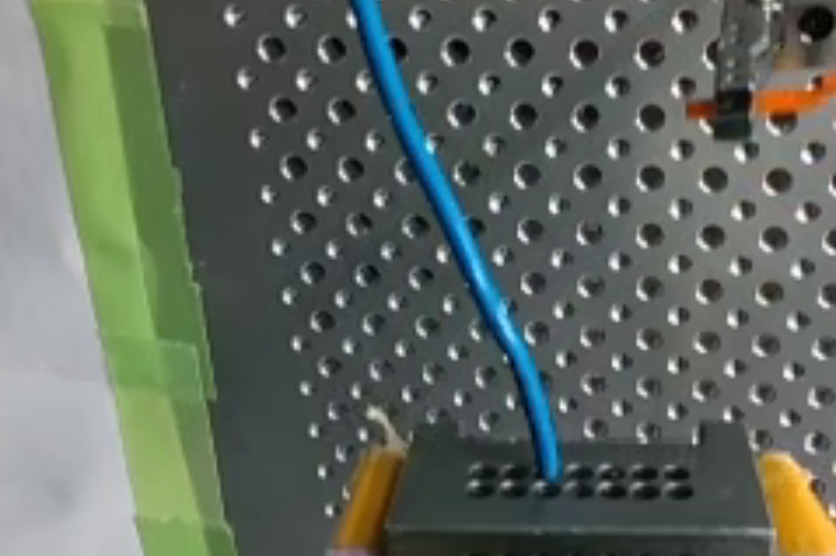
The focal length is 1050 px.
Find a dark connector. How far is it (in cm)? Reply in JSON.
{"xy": [575, 540], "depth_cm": 11.0}
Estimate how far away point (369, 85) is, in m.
0.340
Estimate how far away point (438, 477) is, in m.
0.119
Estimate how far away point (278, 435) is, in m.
0.417
